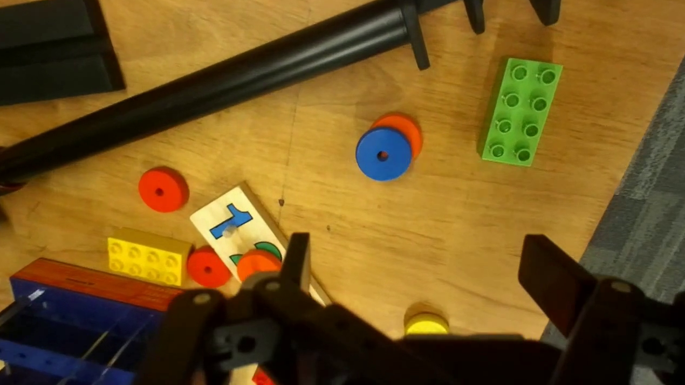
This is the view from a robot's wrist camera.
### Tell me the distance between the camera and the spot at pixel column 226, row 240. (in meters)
~0.318 metres

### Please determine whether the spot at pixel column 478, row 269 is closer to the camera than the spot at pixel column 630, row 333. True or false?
false

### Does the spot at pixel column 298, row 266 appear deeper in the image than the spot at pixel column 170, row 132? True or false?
false

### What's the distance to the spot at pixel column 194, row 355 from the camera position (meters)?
~0.086 metres

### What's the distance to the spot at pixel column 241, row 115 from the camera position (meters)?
~0.289 metres

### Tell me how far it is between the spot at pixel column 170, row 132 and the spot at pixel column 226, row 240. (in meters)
~0.094 metres

